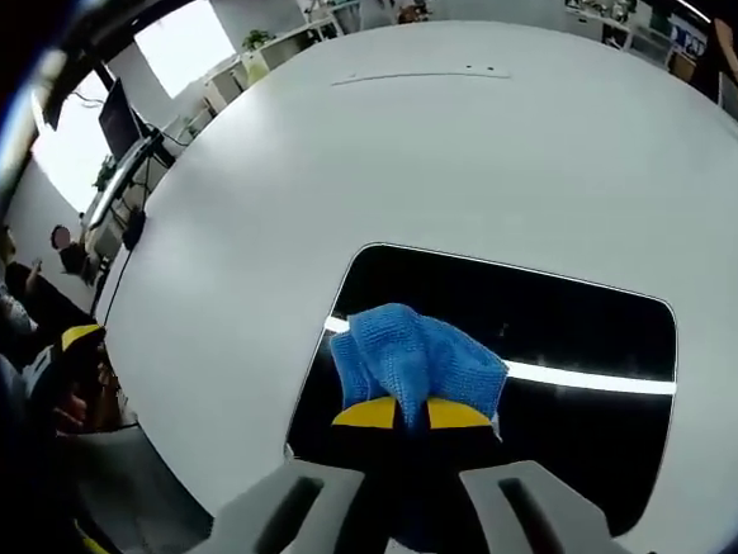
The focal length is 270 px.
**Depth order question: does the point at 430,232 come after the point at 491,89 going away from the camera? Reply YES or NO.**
NO

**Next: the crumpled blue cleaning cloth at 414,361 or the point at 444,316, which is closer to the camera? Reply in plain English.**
Looking at the crumpled blue cleaning cloth at 414,361 and the point at 444,316, the camera sits closer to the crumpled blue cleaning cloth at 414,361.

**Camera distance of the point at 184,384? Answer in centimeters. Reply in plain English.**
The scene depth at the point at 184,384 is 19 centimetres.

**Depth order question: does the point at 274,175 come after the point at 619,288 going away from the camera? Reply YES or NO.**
YES

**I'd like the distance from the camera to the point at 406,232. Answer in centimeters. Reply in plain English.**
The photo places the point at 406,232 at a depth of 19 centimetres.

